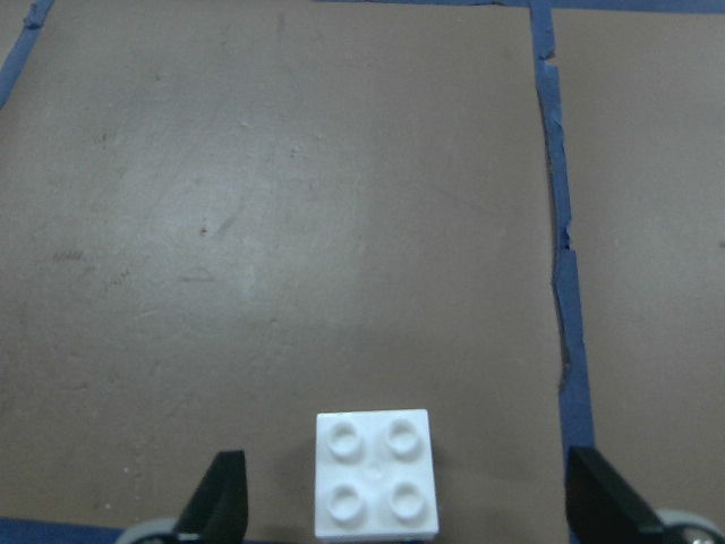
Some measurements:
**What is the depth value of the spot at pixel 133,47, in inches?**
Approximately 9.6 in

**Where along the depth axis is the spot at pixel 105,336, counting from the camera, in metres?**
Approximately 0.182 m

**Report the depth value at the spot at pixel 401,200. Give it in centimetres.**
Approximately 20.2 cm

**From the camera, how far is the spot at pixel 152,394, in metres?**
Approximately 0.172 m

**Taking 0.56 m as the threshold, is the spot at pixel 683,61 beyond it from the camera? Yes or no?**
No

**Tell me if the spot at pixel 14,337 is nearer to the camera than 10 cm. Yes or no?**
No

